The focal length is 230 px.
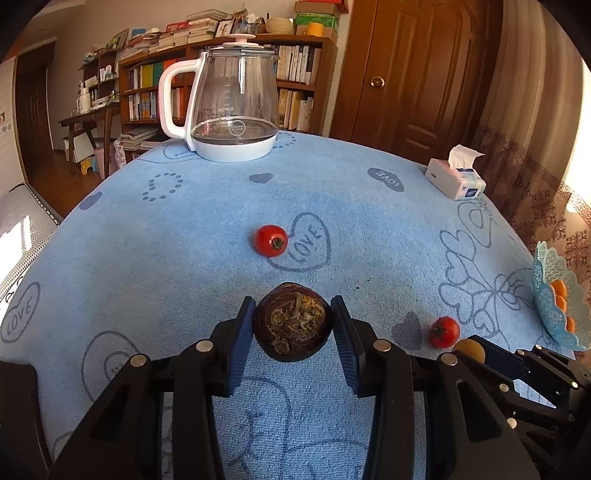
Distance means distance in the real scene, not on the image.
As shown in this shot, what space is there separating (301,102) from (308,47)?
0.308m

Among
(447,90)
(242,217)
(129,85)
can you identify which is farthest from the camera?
(129,85)

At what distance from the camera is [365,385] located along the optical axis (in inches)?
2.52

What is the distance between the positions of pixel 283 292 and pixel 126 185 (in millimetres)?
274

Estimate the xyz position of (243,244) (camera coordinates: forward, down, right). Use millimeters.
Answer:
(209, 4, -49)

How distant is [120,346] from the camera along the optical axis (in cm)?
11.4

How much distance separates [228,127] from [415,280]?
1.034 feet

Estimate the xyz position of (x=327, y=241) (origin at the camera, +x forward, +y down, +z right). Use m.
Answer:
(0.229, 0.002, 0.032)

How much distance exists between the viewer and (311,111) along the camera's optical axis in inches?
39.80

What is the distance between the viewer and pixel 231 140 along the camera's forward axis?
0.307 m

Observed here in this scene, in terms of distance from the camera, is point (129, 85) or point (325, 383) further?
point (129, 85)

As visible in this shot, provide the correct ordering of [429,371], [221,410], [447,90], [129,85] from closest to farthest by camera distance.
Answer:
1. [429,371]
2. [221,410]
3. [447,90]
4. [129,85]

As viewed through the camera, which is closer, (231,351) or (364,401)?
(231,351)

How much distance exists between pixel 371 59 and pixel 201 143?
1.156m

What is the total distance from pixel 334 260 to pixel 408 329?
0.093 metres

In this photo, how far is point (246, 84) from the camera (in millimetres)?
284

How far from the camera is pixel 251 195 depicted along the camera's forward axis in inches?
10.47

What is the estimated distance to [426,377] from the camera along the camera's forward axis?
6.3cm

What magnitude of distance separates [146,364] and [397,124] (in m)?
1.388

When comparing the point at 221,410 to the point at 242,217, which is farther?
the point at 242,217

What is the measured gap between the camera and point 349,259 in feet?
0.710

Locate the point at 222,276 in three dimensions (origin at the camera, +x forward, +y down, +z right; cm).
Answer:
(18.0, 2.9, -5.9)

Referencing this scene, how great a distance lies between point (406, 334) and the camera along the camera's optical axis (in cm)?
16.1
